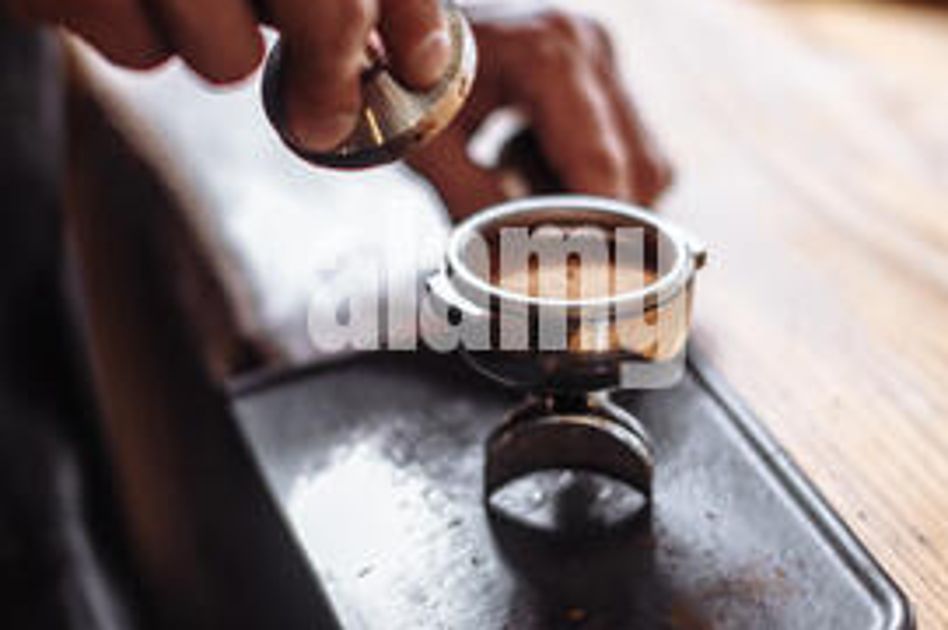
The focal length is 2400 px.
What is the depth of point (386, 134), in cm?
64.3
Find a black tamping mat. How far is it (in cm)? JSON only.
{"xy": [564, 586], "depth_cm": 67.1}
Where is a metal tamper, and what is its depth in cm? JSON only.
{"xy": [383, 103], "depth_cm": 64.2}
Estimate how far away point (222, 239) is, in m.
0.872
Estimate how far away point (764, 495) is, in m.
0.703
